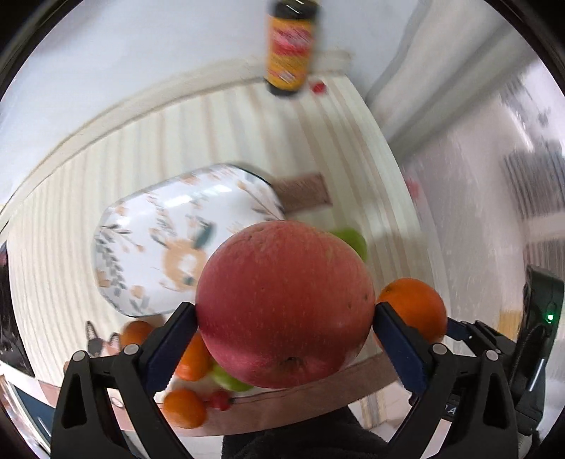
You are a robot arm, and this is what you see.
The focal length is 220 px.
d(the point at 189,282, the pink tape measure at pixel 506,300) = No pink tape measure visible.
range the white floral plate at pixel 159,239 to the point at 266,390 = 248 mm.
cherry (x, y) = 220,400
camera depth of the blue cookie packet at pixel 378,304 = Not found.
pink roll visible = 0.
